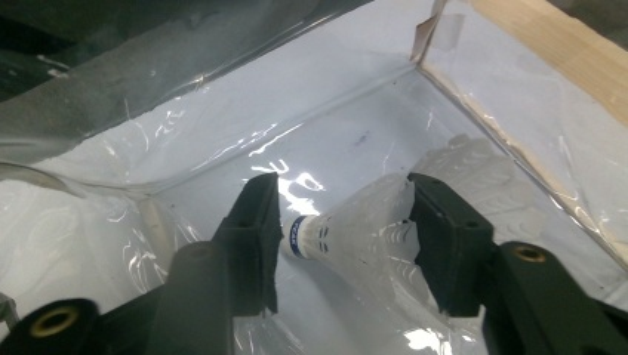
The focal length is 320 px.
How far would I have to move to get from the surface at (95, 243) to the surface at (157, 212) in a straight line, in cm?
4.2 centimetres
Distance of the surface at (292, 126) from camera < 10 centimetres?
nope
The surface at (351, 142) from the surface at (606, 156), distance, in cm?
18.1 centimetres
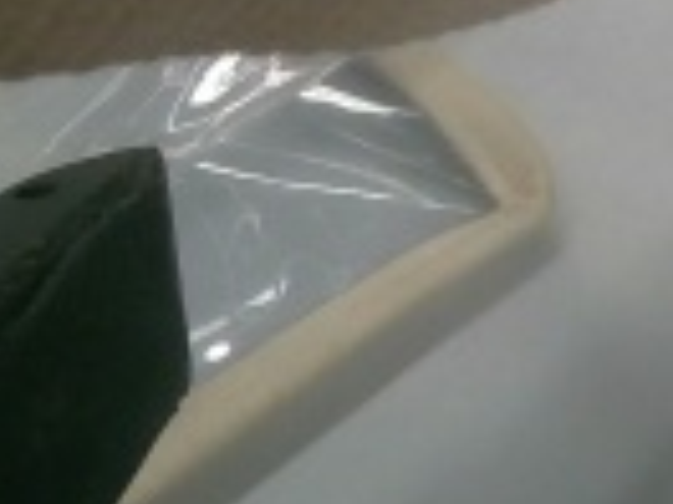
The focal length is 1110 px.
How far would I have to move to get from the surface at (619, 190) to the surface at (277, 369) in a straight line, in cm?
6.6 centimetres
Distance of the surface at (339, 333) from camera < 28 centimetres?
yep
The surface at (517, 94) from the surface at (374, 328), distance, in cm?
5.9 centimetres
